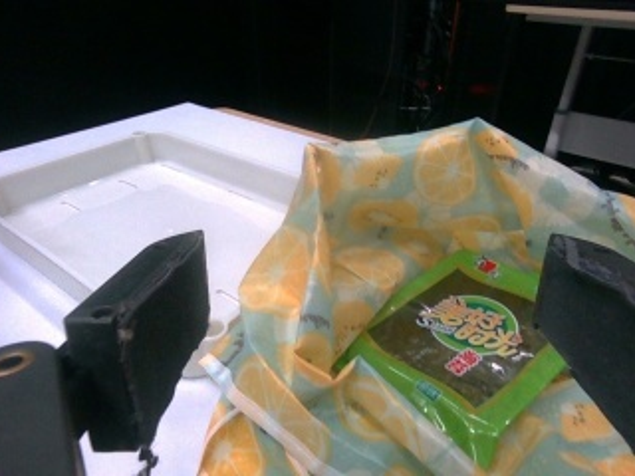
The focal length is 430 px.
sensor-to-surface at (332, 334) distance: 0.176 m
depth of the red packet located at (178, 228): Red packet not found
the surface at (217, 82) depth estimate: 1.513 m
